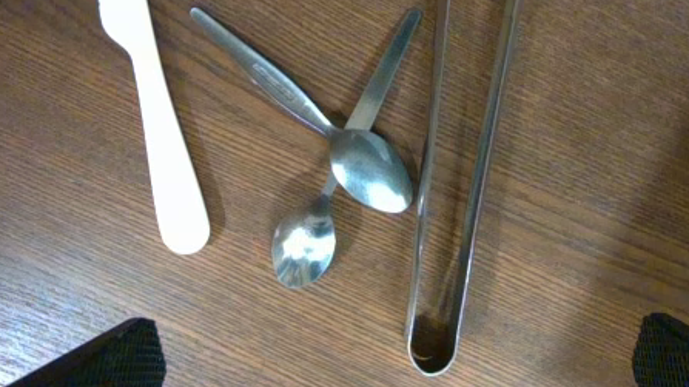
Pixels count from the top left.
Sweeping your eyes left to right across the picture, which one do you see second, the slim metal utensil handle seen at (433, 364) or the long metal handle seen at (279, 87)?
the slim metal utensil handle
To drag the long metal handle seen at (279, 87) away from the slim metal utensil handle seen at (433, 364), should I pull it leftward in the picture?
yes
